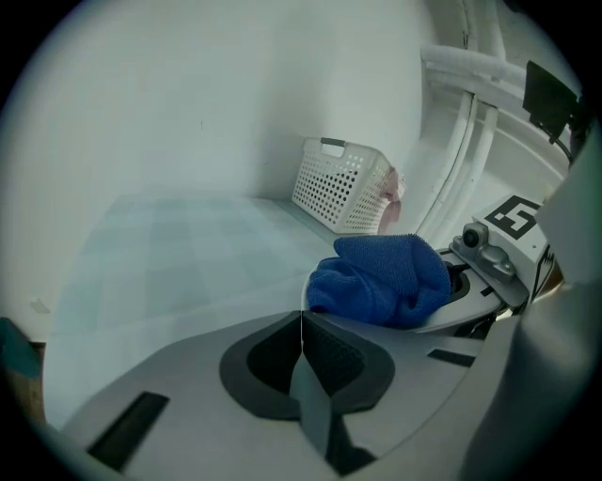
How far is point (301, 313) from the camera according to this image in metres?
0.100

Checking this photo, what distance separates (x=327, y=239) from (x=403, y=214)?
3.325 feet

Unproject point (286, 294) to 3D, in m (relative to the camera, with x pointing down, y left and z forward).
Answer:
(0.062, 0.016, 0.158)

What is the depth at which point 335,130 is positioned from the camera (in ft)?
1.390

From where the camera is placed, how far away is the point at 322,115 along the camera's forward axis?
36.5cm

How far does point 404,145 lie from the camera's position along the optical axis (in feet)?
2.421

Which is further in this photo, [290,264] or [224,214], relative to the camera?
[224,214]

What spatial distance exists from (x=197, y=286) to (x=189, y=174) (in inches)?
12.00

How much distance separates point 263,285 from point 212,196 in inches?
11.35

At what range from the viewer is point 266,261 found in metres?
0.194

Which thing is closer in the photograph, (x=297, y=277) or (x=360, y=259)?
(x=360, y=259)

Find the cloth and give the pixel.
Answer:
(387, 278)

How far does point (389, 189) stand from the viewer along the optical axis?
0.341 metres

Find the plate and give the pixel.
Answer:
(304, 292)

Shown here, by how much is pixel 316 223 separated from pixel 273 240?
0.177m

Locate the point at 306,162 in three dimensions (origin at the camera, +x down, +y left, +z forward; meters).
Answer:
(-0.246, -0.019, 0.409)

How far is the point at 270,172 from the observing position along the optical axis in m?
0.401

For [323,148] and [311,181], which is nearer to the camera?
[323,148]

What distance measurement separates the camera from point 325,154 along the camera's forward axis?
34.6cm
